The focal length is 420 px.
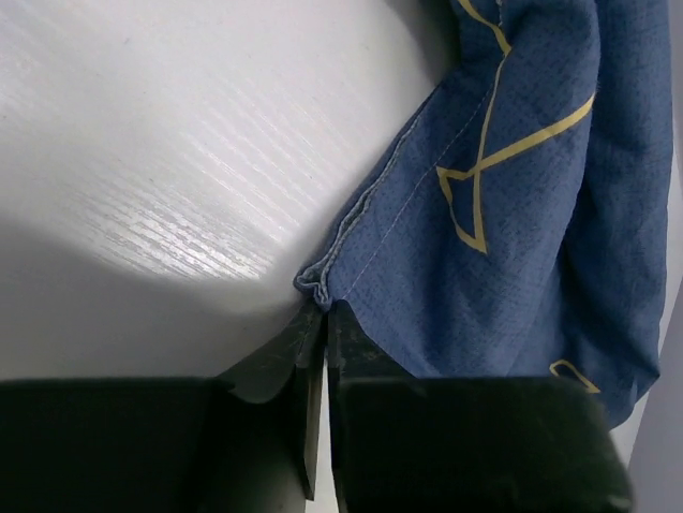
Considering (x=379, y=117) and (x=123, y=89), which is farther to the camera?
(x=379, y=117)

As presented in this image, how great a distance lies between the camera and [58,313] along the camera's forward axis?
92mm

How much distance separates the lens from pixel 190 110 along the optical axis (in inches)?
4.23

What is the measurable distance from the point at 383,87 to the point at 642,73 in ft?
0.411

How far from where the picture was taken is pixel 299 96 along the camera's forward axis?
5.09 inches

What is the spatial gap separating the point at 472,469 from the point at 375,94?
5.55 inches

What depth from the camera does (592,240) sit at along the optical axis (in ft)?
0.822

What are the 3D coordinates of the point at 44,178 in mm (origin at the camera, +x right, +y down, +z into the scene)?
(-63, -16, 88)

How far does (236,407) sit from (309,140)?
0.106 metres

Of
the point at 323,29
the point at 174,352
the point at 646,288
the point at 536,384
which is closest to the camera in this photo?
the point at 536,384

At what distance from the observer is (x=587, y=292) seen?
0.273 meters

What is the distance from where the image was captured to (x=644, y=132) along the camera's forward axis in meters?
0.200

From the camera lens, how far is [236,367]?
88mm

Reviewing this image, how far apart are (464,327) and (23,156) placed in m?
0.148

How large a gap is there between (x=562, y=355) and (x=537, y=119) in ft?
0.736

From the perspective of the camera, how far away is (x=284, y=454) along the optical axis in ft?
0.216

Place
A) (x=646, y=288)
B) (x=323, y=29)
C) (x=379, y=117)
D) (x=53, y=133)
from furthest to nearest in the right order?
(x=646, y=288) > (x=379, y=117) > (x=323, y=29) > (x=53, y=133)

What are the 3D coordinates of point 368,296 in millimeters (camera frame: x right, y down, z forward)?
(10, 15, 157)

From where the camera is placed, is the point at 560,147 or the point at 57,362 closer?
the point at 57,362

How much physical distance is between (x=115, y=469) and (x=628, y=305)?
0.291 metres

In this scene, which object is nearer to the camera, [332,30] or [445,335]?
[332,30]

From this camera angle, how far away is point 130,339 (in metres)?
0.103

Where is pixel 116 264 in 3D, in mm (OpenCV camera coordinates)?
(-54, 2, 99)
